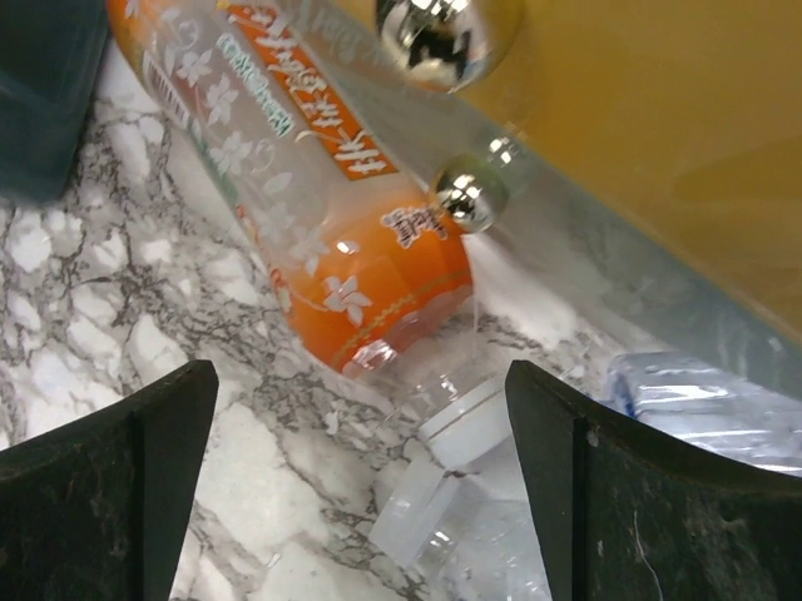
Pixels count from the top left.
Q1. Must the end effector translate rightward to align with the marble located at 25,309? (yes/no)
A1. No

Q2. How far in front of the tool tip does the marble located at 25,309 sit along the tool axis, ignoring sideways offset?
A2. 8.1 centimetres

